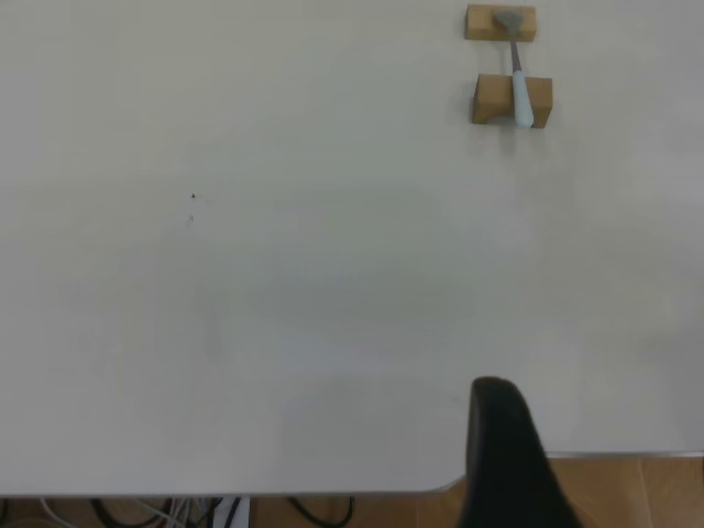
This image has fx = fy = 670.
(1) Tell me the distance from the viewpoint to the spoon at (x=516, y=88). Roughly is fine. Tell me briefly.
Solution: It's about 549 mm away.
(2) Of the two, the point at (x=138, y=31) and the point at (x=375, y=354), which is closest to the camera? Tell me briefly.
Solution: It's the point at (x=375, y=354).
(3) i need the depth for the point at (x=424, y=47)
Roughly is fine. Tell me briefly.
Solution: Roughly 619 mm.
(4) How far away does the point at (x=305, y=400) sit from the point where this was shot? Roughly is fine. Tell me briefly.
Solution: Roughly 484 mm from the viewpoint.
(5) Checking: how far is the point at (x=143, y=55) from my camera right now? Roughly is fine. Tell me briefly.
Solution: The point at (x=143, y=55) sits about 622 mm away.
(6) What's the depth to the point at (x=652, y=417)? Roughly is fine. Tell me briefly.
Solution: I'd estimate 473 mm.
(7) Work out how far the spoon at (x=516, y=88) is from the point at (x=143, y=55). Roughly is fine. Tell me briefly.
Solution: Around 336 mm.
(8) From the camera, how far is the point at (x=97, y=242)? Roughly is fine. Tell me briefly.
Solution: 542 mm.
